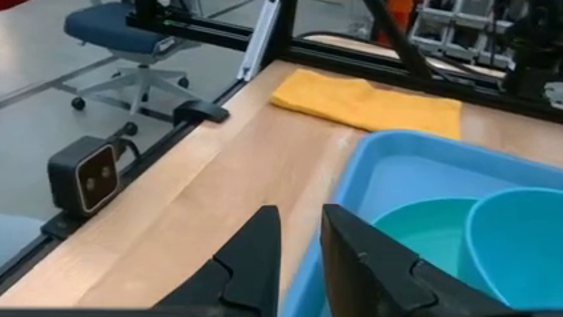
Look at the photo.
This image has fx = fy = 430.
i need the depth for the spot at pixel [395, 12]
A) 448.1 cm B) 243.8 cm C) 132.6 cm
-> B
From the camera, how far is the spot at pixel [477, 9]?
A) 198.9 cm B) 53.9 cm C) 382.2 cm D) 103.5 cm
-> A
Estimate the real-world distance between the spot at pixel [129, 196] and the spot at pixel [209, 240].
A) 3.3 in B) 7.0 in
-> A
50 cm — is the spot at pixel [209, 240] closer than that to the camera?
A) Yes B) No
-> A
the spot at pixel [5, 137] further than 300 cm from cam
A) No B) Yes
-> A
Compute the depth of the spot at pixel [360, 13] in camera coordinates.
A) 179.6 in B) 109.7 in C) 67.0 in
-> B
